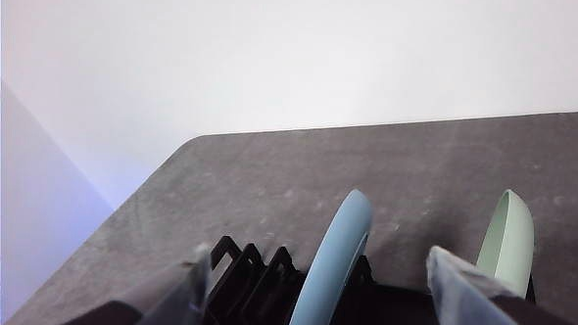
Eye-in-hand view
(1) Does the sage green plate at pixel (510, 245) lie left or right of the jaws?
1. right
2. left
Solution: 1.
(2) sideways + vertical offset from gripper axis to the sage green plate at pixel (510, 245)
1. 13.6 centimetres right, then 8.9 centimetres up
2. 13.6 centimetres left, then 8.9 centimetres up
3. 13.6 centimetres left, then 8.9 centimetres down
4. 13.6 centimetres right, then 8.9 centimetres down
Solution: 4.
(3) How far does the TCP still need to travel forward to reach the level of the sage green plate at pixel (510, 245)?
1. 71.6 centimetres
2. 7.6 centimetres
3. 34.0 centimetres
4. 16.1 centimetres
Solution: 4.
